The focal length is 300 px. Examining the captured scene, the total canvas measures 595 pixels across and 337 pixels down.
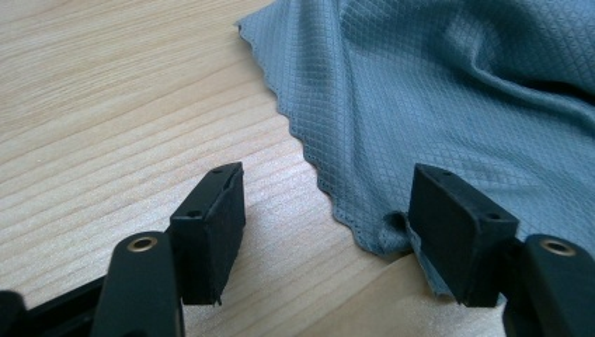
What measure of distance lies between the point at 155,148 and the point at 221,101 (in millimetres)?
34

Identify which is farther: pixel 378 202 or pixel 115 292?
pixel 378 202

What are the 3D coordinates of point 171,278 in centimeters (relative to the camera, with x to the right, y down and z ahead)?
(-2.2, 2.0, 5.4)

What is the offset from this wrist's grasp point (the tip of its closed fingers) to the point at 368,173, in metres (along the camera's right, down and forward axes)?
(0.017, -0.005, 0.005)

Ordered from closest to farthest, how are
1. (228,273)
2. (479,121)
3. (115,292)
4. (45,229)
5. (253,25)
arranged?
(115,292) → (228,273) → (45,229) → (479,121) → (253,25)

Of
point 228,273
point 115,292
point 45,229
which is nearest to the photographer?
point 115,292

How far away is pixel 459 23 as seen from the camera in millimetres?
134

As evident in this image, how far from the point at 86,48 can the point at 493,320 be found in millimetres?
203

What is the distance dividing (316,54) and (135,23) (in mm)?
104

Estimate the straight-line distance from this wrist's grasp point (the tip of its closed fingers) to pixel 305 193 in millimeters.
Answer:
8

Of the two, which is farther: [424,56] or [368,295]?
[424,56]

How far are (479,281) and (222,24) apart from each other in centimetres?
16.3

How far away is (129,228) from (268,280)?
2.04 inches

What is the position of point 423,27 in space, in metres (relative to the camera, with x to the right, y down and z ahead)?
(0.058, -0.065, 0.139)

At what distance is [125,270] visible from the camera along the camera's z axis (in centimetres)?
5.6

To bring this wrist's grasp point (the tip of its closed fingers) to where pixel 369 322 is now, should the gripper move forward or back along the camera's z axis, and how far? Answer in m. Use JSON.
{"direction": "back", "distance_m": 0.021}

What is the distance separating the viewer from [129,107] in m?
0.133

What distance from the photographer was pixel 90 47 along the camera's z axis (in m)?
0.153

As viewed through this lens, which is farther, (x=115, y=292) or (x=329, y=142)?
(x=329, y=142)

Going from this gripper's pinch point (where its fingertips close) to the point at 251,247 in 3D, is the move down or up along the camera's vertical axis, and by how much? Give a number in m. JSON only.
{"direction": "down", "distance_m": 0.020}

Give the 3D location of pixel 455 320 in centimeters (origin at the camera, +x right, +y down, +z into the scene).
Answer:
(4.9, 4.7, 9.2)

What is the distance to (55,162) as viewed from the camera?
0.387ft

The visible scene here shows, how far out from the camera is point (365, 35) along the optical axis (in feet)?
0.473

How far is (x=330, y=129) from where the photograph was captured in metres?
0.122

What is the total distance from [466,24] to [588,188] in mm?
82

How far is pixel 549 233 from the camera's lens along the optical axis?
9.3cm

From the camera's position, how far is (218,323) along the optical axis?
0.091 metres
